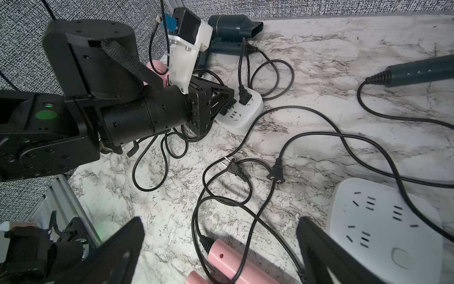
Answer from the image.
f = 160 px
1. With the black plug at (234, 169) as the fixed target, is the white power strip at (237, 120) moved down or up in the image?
Down
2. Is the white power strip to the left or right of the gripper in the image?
Right
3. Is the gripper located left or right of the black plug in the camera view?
Left
